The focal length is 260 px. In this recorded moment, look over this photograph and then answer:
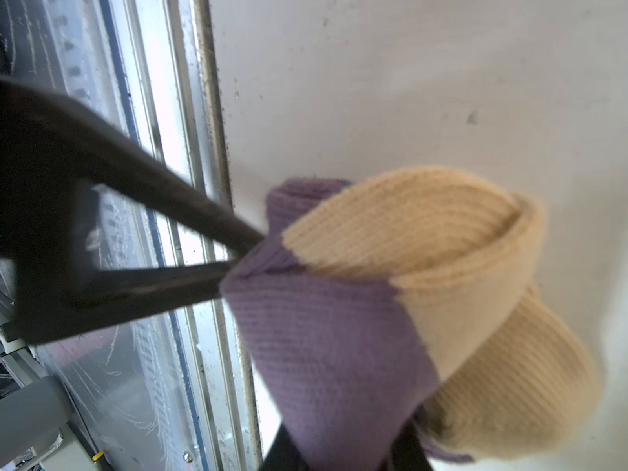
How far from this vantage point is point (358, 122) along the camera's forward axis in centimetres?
8.4

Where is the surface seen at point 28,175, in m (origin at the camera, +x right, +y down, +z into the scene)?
(-0.073, -0.015, 0.077)

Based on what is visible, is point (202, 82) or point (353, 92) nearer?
point (353, 92)

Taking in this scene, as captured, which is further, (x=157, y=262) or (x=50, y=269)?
(x=157, y=262)

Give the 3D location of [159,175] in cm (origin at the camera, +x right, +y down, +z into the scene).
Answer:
(-4.5, -1.7, 8.3)

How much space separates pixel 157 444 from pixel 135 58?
32.3cm

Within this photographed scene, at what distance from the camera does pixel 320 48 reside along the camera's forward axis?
8.4 centimetres

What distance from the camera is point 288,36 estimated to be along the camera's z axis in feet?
0.295

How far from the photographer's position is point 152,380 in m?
0.244

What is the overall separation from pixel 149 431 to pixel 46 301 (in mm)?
273

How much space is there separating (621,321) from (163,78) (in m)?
0.186

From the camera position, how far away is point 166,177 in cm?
8.3

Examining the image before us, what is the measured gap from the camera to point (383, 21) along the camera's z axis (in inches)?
2.82

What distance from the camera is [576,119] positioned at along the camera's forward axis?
53mm

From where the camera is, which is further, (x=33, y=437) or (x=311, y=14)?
(x=33, y=437)

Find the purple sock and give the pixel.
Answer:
(324, 334)

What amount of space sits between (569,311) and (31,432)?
65.8 centimetres

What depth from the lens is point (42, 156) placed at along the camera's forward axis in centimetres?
7.6
